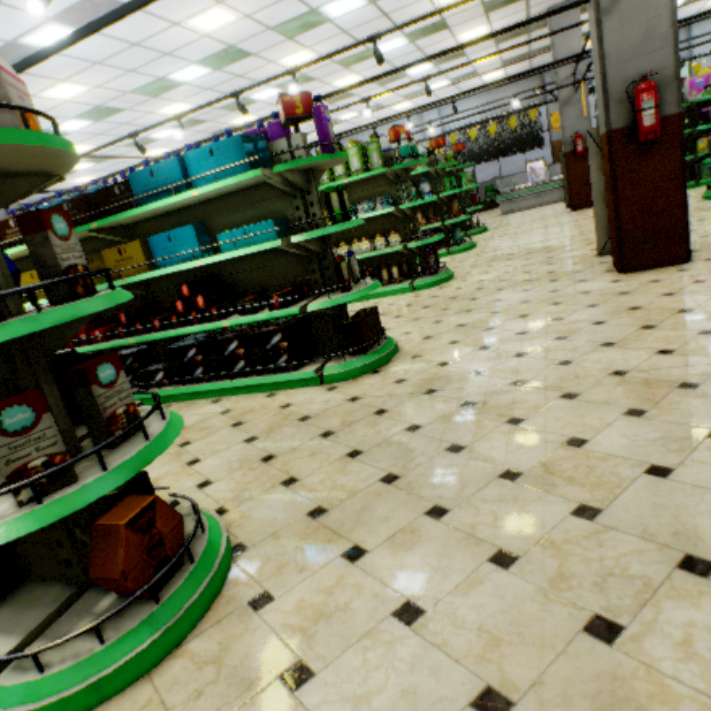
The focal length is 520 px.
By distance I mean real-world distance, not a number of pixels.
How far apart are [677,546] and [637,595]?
303mm

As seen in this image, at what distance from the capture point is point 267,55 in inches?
437

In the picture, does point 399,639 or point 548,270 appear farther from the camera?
point 548,270

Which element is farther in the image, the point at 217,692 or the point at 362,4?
the point at 362,4

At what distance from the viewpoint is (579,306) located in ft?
17.3

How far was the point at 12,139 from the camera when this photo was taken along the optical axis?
1617 mm

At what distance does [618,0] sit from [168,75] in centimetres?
864

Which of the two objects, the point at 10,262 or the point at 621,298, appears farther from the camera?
the point at 621,298

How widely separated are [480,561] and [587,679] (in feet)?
1.93

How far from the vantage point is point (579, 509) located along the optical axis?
223 centimetres

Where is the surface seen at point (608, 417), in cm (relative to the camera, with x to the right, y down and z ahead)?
(139, 35, 295)

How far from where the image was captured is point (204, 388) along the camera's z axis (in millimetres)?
5115

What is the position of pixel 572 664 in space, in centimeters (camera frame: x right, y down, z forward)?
(63, 91, 155)

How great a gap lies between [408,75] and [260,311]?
14.4 m

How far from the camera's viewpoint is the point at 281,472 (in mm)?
3180

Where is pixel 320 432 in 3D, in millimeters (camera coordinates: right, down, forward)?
(-259, 552, 3662)

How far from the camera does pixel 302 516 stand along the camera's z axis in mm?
2643

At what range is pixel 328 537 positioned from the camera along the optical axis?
2419mm

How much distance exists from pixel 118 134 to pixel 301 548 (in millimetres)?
15009

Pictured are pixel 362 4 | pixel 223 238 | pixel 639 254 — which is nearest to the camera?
pixel 223 238

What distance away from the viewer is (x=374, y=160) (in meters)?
8.09

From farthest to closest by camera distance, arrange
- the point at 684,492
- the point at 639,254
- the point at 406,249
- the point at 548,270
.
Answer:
the point at 406,249 > the point at 548,270 > the point at 639,254 > the point at 684,492

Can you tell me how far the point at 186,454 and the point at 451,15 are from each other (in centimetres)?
1206
